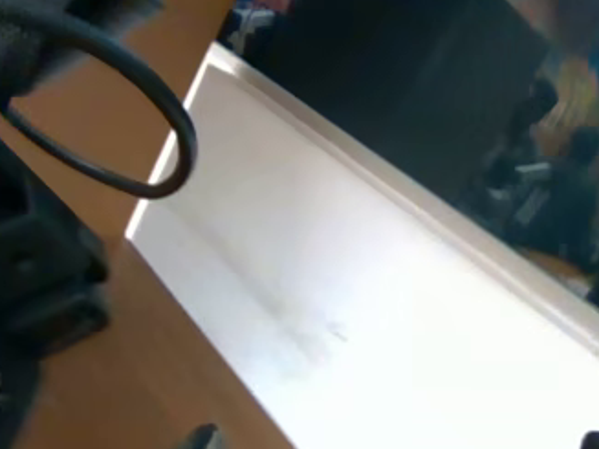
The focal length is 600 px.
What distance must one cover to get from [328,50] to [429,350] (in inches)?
24.91

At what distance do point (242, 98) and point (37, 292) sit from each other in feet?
2.80

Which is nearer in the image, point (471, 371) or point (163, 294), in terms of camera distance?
point (471, 371)

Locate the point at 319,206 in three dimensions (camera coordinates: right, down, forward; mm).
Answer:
(31, -26, 852)

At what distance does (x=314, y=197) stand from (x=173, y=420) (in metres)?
0.35

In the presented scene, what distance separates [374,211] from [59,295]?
0.62 metres

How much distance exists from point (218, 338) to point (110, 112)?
0.40 metres

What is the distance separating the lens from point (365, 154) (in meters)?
0.82

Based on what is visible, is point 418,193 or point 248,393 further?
point 248,393

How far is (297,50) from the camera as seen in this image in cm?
107.2

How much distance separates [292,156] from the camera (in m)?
0.90

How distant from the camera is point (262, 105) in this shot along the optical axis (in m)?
0.97

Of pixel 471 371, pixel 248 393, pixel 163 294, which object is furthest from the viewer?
pixel 163 294

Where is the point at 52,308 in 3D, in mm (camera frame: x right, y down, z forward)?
(-68, 24, 181)

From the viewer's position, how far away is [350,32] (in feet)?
3.69

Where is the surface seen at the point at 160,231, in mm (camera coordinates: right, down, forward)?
(-240, 14, 1116)

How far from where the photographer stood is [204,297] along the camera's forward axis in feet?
3.30

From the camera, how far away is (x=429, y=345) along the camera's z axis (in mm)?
695

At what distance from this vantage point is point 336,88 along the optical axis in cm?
114.2

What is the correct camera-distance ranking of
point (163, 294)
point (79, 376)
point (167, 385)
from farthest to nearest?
point (163, 294)
point (167, 385)
point (79, 376)

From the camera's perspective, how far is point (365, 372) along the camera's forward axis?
75.7cm

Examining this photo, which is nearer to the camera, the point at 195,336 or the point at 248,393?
the point at 248,393

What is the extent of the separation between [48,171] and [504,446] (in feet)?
2.64
